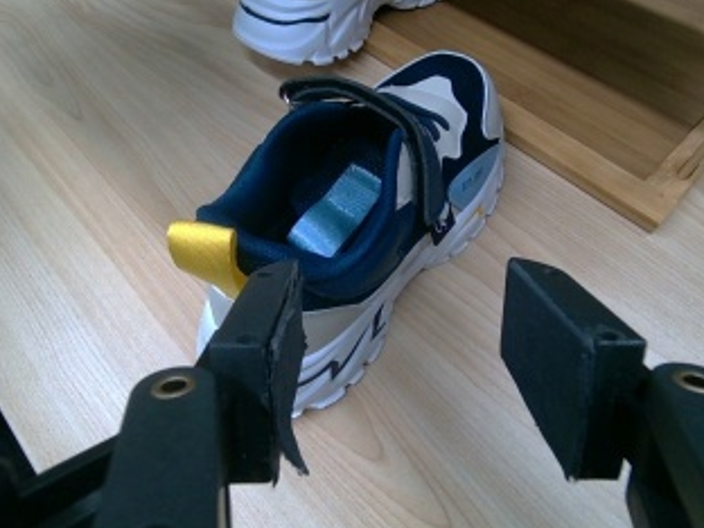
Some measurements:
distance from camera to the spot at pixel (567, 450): 7.6 cm
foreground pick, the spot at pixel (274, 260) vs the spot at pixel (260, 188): the spot at pixel (274, 260)
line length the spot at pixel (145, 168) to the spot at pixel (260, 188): 14.3 cm
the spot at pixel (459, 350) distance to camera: 24.0 cm
